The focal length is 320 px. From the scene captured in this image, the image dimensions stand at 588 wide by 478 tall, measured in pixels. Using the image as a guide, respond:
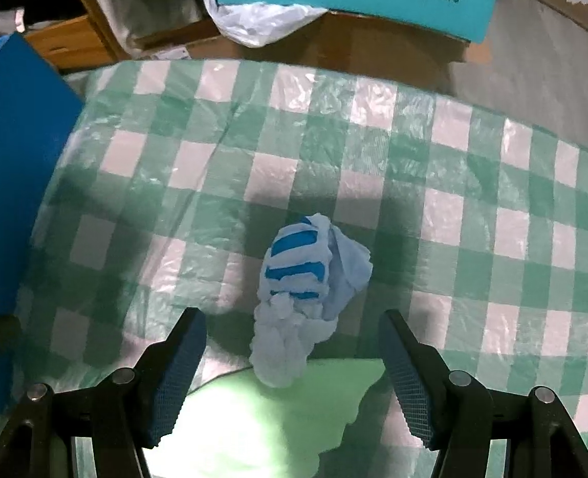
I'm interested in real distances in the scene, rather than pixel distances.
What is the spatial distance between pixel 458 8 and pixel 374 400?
0.420 m

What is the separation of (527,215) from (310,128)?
0.179 metres

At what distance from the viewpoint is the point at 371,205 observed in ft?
0.666

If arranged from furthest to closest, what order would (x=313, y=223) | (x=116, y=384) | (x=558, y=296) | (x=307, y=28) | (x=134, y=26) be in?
(x=134, y=26) > (x=307, y=28) > (x=558, y=296) > (x=313, y=223) > (x=116, y=384)

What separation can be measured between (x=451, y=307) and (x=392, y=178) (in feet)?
0.315

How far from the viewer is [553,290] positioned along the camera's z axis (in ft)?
0.600

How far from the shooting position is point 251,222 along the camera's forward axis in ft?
0.664

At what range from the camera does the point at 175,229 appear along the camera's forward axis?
200mm

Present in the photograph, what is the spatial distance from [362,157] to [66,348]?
251mm

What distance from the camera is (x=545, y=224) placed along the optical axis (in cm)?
19.1

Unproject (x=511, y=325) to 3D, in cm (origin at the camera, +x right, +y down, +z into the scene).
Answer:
(15.7, 6.3, 18.3)

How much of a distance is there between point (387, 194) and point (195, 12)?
708 millimetres

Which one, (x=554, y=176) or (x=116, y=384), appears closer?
(x=116, y=384)

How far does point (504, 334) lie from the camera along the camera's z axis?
18.2cm

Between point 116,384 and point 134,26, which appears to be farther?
point 134,26

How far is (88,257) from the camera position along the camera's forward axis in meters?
0.189

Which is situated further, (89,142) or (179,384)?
(89,142)

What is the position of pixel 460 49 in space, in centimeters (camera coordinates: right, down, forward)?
(23.5, -26.5, 33.9)

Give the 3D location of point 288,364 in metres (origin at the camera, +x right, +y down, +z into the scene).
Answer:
(-0.003, 0.064, 0.154)

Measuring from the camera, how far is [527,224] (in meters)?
0.193

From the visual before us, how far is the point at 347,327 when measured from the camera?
0.191 m

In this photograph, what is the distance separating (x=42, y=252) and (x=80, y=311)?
2.38 inches

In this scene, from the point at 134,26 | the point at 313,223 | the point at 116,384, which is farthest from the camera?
the point at 134,26
